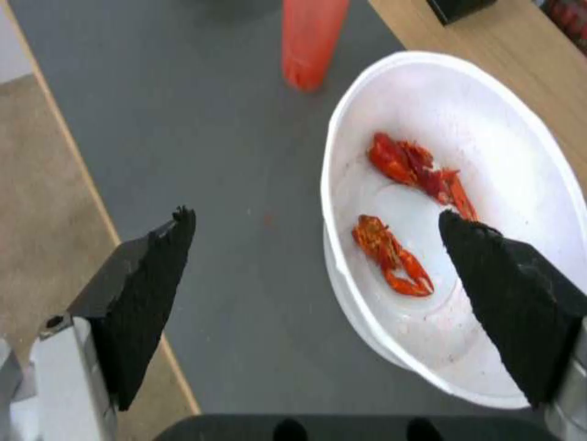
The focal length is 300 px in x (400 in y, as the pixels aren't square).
<question>At which pixel can you see the white bowl, and how far away, in mm? Don't guess: give n/a if it isn't shown.</question>
<answer>(x=465, y=110), 310mm</answer>
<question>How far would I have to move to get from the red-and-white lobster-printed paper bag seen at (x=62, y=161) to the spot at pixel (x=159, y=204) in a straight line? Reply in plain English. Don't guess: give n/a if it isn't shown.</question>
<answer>n/a</answer>
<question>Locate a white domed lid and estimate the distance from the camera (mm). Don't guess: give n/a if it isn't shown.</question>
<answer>n/a</answer>
<question>Find the red cup and give the pixel. Don't guess: give n/a if it isn't shown.</question>
<answer>(x=312, y=37)</answer>
<question>From the viewpoint of this shot, is the spot at pixel (x=209, y=340) under 500mm away? Return a boolean.</question>
<answer>True</answer>
